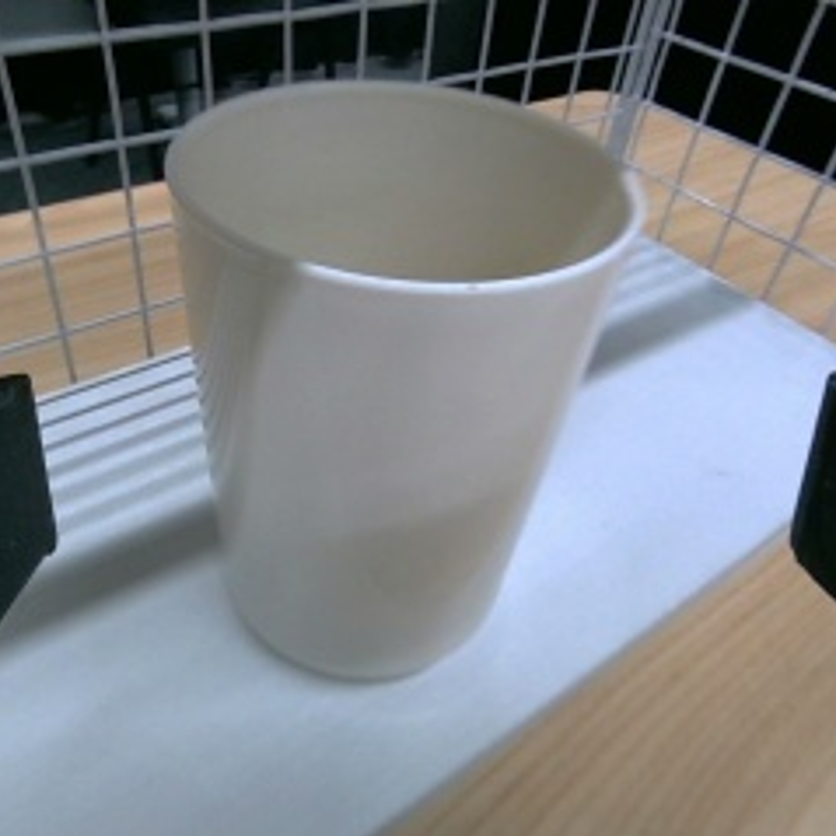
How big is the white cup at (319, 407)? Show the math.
True size ≈ 11.3 cm
Edges: (241, 615), (440, 92)
Apparent size = √((440 − 241)² + (615 − 92)²) = 560 px
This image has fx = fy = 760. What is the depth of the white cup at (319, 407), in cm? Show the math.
Depth = focal length × true size / apparent size = 760 × 11.3 / 560 = 15.3 cm
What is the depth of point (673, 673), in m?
0.189
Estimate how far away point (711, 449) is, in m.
0.228
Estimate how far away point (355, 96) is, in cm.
14.4
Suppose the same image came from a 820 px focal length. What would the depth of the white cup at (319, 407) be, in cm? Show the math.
Depth = focal length × true size / apparent size = 820 × 11.3 / 560 = 16.5 cm
